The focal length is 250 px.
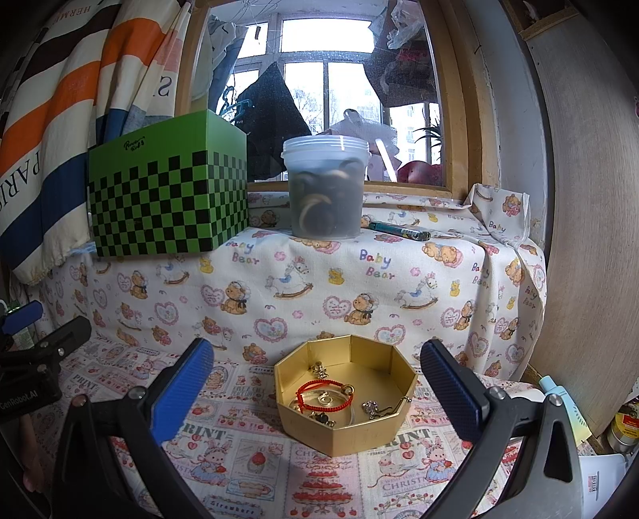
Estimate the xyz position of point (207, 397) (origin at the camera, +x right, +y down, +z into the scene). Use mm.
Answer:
(-113, 132, 208)

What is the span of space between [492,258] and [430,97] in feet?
4.777

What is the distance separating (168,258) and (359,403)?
246 mm

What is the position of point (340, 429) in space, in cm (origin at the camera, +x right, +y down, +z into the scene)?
(1.6, 10.9, 13.9)

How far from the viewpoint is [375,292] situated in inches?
9.52

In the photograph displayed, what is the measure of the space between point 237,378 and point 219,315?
0.239ft

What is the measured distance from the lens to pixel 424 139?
137.1 cm

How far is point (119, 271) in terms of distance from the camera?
9.21 inches

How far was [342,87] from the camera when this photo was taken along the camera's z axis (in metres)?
1.269

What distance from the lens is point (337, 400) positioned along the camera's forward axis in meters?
0.211

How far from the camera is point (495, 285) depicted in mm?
221

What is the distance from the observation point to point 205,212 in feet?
0.645

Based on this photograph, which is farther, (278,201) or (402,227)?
(278,201)

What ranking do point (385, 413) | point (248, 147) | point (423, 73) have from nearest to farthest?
1. point (385, 413)
2. point (248, 147)
3. point (423, 73)

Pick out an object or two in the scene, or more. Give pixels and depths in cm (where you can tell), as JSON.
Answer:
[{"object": "pen", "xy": [397, 231], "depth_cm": 26.2}, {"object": "red cord bracelet", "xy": [324, 395]}, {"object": "lidded plastic tub", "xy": [326, 188], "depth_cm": 22.9}, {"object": "gold octagonal box", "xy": [352, 429], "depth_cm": 14.1}]

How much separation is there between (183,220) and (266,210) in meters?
0.145

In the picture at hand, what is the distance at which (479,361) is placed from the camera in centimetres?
23.9

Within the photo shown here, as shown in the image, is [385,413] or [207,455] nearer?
[207,455]
